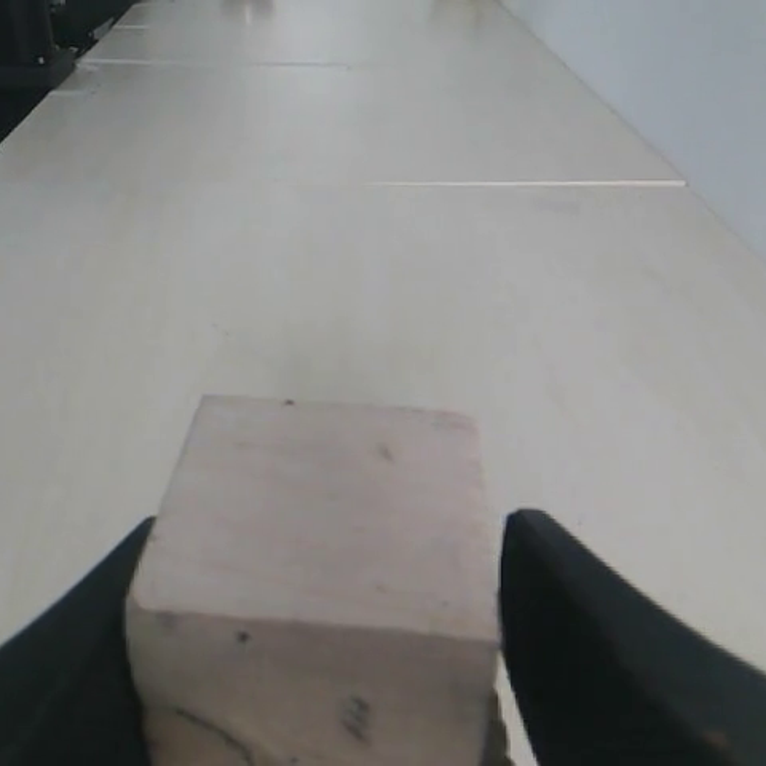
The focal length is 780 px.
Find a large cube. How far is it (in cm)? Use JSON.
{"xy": [311, 623], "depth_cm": 8.4}
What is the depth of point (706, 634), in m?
0.35
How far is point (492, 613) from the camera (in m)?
0.09
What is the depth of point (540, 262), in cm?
61.8
